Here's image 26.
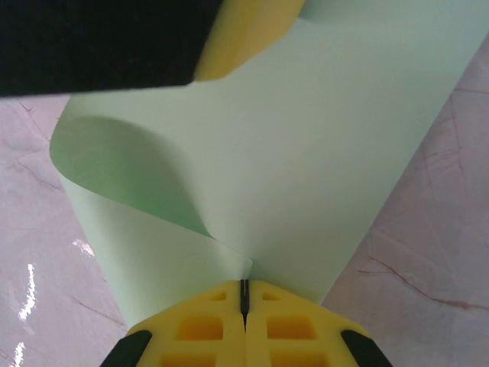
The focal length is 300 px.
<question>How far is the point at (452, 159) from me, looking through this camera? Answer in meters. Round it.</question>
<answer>0.07</answer>
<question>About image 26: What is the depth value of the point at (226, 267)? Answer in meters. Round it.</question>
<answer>0.09</answer>
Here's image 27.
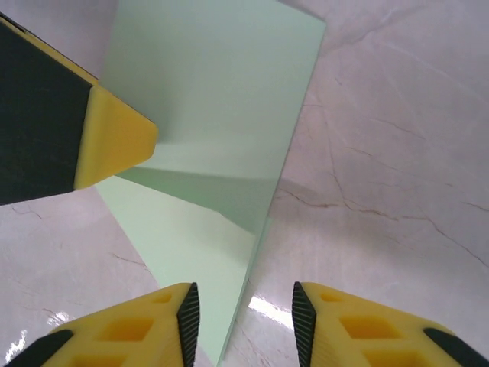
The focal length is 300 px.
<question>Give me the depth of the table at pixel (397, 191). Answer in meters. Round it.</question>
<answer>0.14</answer>
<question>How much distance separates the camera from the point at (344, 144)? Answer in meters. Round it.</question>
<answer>0.15</answer>
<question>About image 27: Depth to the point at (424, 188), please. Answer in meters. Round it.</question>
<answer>0.13</answer>
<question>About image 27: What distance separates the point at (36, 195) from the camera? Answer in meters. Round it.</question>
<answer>0.10</answer>
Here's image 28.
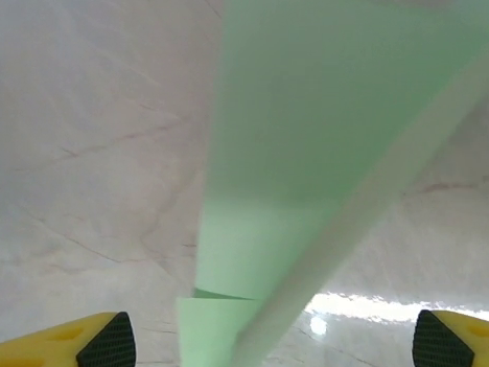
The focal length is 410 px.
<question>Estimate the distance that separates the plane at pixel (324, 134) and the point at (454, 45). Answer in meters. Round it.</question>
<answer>0.05</answer>
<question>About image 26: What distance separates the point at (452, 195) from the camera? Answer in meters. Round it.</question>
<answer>0.07</answer>
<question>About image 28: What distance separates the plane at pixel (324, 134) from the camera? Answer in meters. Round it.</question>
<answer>0.14</answer>
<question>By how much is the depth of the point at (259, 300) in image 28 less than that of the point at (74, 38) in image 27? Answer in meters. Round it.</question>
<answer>0.04</answer>
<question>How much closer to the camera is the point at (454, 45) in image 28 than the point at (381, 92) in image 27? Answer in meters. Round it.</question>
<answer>0.02</answer>
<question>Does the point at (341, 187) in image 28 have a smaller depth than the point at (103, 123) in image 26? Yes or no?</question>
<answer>No</answer>
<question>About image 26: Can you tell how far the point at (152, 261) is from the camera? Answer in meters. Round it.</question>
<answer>0.10</answer>
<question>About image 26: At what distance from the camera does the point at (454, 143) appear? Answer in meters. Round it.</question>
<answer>0.07</answer>
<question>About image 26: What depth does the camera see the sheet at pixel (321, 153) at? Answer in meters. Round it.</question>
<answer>0.08</answer>
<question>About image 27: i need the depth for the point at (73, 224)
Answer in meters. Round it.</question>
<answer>0.20</answer>
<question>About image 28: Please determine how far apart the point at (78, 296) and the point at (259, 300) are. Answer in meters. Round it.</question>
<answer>0.09</answer>
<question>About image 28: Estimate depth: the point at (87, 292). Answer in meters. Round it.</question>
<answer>0.20</answer>
